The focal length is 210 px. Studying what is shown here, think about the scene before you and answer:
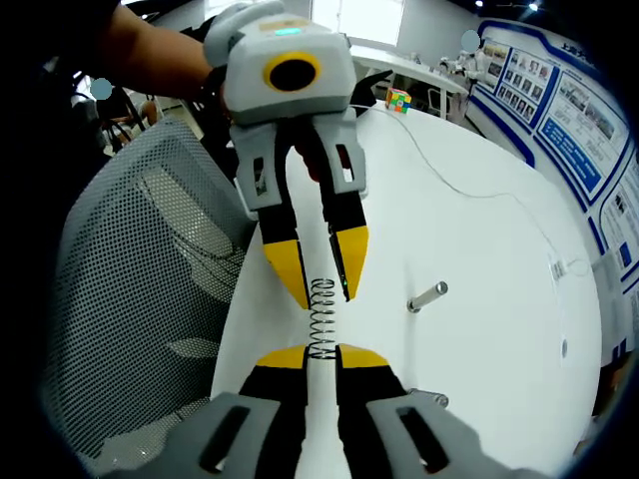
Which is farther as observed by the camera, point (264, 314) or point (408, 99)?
point (408, 99)

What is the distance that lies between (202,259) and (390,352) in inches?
8.41

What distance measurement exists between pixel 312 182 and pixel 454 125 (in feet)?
1.894

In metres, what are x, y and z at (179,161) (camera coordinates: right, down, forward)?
(-0.133, -0.079, 0.149)

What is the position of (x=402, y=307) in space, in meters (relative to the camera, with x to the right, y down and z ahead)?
(0.083, 0.064, 0.202)

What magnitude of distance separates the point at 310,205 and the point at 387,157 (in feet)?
0.602

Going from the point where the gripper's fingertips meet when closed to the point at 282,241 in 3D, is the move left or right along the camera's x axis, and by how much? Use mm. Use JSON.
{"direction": "left", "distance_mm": 28}

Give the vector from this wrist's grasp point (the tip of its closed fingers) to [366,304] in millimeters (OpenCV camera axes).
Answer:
(40, -3, 77)

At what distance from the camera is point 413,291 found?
212 millimetres

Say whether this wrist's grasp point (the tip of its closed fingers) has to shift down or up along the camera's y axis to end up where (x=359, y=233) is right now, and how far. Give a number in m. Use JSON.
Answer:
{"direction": "up", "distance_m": 0.070}

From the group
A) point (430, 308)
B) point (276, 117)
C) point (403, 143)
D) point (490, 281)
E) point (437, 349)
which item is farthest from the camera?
point (403, 143)

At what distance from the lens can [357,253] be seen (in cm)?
12.5

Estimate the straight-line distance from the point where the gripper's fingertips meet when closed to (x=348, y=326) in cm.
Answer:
6.9

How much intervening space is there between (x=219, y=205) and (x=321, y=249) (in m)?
0.123

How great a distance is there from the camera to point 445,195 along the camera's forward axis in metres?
0.300

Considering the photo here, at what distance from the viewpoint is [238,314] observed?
18.7cm

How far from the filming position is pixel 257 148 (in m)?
0.116

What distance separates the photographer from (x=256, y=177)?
11.9 centimetres

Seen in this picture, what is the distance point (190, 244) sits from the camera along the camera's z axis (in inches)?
7.08

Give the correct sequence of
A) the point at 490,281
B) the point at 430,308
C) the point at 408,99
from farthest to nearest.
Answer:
the point at 408,99 > the point at 490,281 > the point at 430,308

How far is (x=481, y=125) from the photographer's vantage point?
2.286m

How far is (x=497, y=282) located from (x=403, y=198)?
0.630 ft

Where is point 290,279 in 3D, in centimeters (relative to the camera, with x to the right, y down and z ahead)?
(-2.0, 2.0, 12.3)

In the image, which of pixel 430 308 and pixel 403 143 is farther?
pixel 403 143

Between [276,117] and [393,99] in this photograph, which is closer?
[276,117]

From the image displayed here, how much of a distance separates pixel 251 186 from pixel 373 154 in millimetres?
285

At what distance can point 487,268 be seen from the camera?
0.765ft
